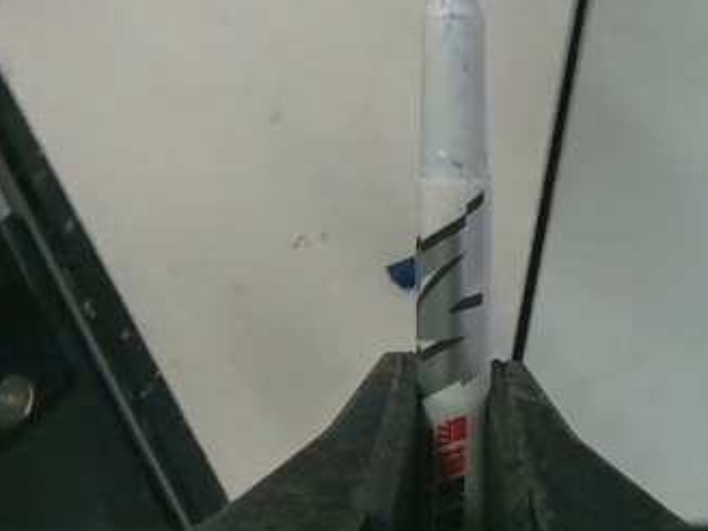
**Question:** What is the depth value of the spot at pixel x=191, y=11? No need to be exact.
**Answer:** It's 25 inches away.

**Question:** Ranking the spot at pixel x=143, y=398 and the spot at pixel x=20, y=48 by distance from the camera, which comes out farther?
**Answer:** Farther: the spot at pixel x=20, y=48

**Question:** Do you think the spot at pixel x=616, y=359 or the spot at pixel x=128, y=290 is closer to the camera?
**Answer:** Should be the spot at pixel x=616, y=359.

**Question:** Estimate how far from the lens the spot at pixel x=409, y=495 is. No need to be exact.
**Answer:** Roughly 4 inches.

**Question:** What's the depth of the spot at pixel x=59, y=150 in this frame? No need to be exact.
**Answer:** The depth is 25 inches.

**Question:** Tell me the distance between the spot at pixel x=191, y=11 and the spot at pixel x=128, y=290. No need to be exact.
**Answer:** Approximately 7 inches.

